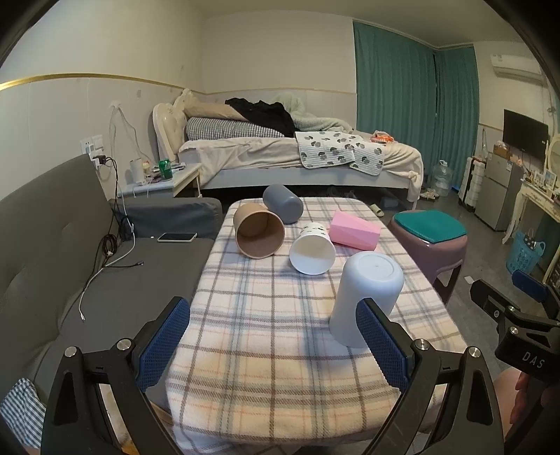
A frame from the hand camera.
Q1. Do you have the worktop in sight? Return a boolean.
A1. True

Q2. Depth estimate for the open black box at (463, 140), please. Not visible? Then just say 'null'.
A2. null

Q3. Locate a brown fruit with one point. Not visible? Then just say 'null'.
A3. null

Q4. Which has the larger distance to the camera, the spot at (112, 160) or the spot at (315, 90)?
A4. When the spot at (112, 160) and the spot at (315, 90) are compared by camera distance, the farther is the spot at (315, 90).

